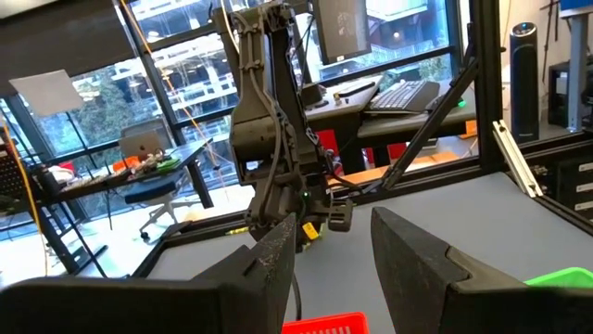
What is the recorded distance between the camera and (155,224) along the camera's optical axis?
10.258 feet

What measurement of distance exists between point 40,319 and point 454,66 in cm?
384.4

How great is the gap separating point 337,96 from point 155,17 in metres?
2.80

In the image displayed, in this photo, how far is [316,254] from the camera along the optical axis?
0.51 m

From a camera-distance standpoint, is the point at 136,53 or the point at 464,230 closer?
the point at 464,230

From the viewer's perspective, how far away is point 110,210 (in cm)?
338.6

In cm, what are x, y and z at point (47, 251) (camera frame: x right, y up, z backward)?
(-220.8, -71.6, -260.2)

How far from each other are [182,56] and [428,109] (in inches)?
115.78

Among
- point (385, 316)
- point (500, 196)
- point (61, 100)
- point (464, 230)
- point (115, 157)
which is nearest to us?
point (385, 316)

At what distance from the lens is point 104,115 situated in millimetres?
3241

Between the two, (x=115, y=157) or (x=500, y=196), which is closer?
(x=500, y=196)

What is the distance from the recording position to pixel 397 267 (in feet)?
0.26

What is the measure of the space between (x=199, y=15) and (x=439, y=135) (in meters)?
3.01

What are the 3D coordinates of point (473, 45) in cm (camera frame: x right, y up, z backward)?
(30.6, 21.9, -52.5)

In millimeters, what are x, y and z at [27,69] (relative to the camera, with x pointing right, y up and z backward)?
(-2689, 997, -2935)

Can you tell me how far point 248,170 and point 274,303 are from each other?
33.4cm

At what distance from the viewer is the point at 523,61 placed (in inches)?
66.42

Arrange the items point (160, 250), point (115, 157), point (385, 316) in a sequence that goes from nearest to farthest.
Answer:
1. point (385, 316)
2. point (160, 250)
3. point (115, 157)

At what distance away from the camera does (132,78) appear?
124.35 inches

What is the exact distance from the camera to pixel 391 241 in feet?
0.27

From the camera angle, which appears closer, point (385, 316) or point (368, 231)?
point (385, 316)

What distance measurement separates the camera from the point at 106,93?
317.2cm

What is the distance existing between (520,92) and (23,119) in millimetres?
4373
